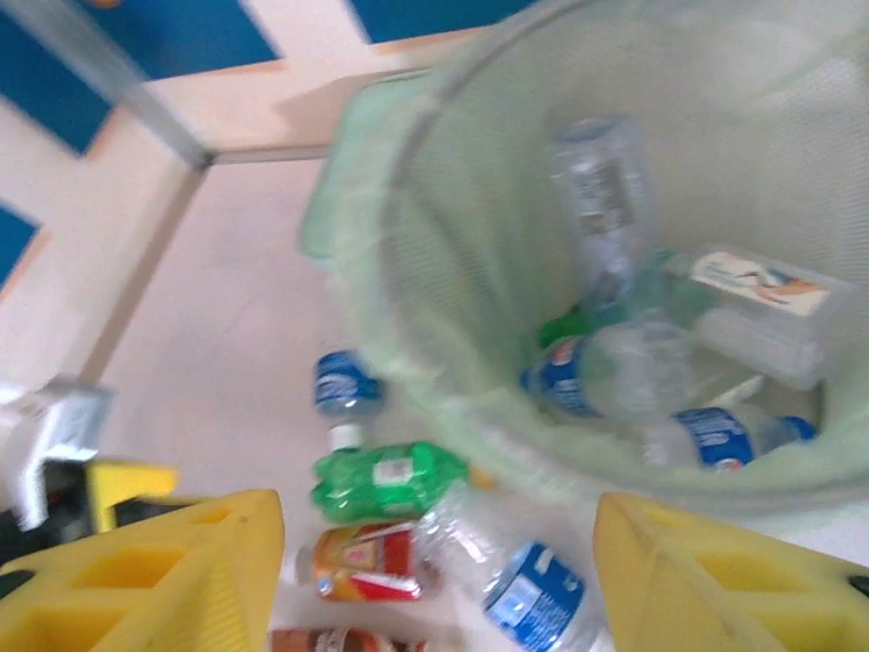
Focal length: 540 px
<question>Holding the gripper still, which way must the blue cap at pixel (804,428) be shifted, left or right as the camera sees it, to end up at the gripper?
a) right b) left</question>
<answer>b)</answer>
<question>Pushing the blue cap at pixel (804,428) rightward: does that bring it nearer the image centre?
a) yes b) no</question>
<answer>b)</answer>
